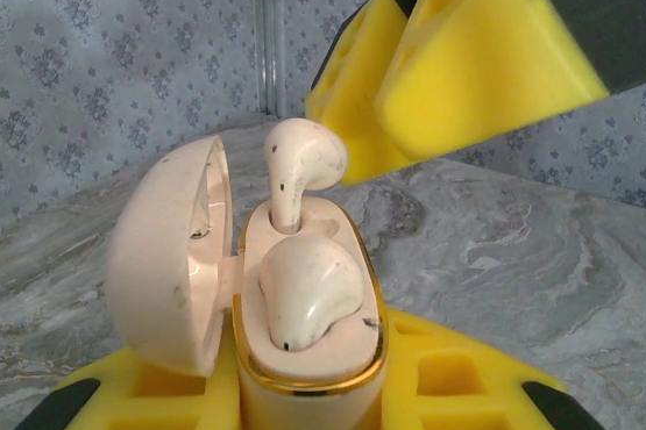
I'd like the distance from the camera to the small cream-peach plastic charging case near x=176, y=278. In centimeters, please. ~5.9 cm
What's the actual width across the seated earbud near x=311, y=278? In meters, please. ~0.014 m
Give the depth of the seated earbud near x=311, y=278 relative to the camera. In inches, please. ~2.5 in
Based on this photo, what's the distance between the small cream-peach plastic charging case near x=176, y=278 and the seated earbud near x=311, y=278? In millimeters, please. ~18 mm
